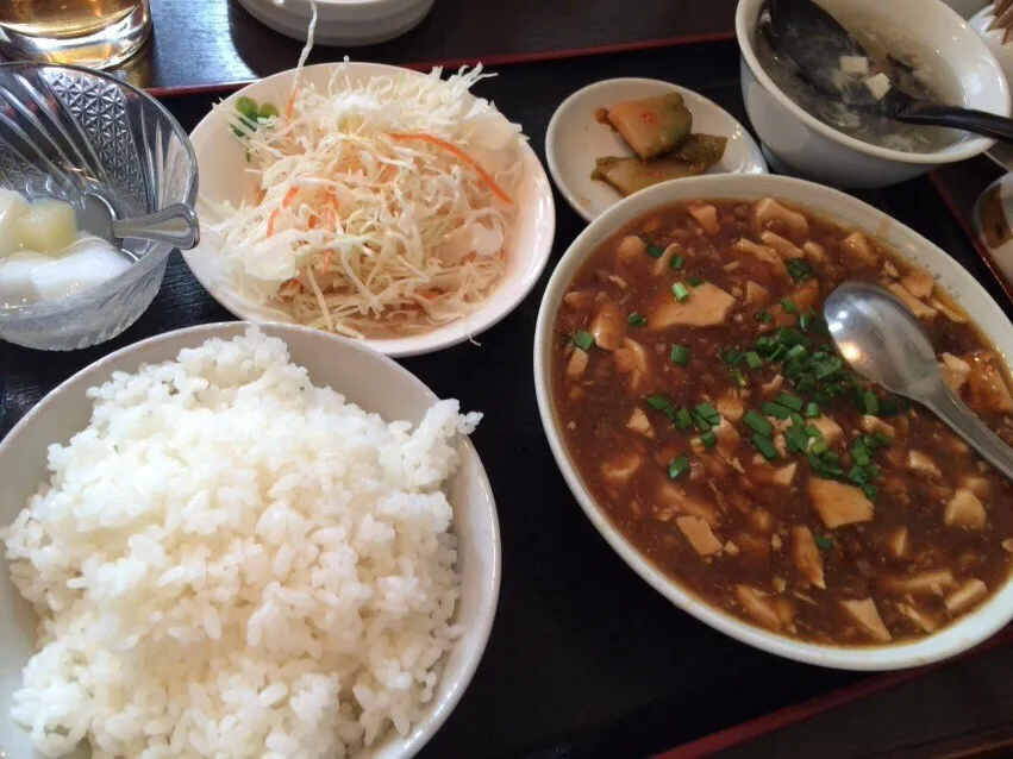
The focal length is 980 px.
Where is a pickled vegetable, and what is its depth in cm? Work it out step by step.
Pixel: (643, 171)
Edge pixels: (591, 175), (708, 167)
Apparent span = sqrt((708 - 591)**2 + (175 - 167)**2) = 117 px
True span ~ 5.7 cm
Depth = focal length * true span / apparent span = 980 * 5.7 / 117 = 47.7 cm
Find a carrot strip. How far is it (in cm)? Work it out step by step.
Pixel: (457, 155)
Edge pixels: (388, 132), (512, 200)
Apparent span = sqrt((512 - 388)**2 + (200 - 132)**2) = 141 px
True span ~ 6.3 cm
Depth = focal length * true span / apparent span = 980 * 6.3 / 141 = 43.8 cm
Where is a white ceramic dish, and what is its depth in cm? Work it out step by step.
Pixel: (244, 184)
Edge pixels: (198, 163), (541, 274)
Apparent span = sqrt((541 - 198)**2 + (274 - 163)**2) = 361 px
True span ~ 15.1 cm
Depth = focal length * true span / apparent span = 980 * 15.1 / 361 = 41.0 cm
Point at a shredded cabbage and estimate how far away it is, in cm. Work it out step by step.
Pixel: (376, 204)
Edge pixels: (222, 270), (521, 137)
Apparent span = sqrt((521 - 222)**2 + (270 - 137)**2) = 327 px
True span ~ 14.0 cm
Depth = focal length * true span / apparent span = 980 * 14.0 / 327 = 42.0 cm
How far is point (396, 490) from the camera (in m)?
0.321
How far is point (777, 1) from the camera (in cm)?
47.4
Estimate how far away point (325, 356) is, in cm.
35.0
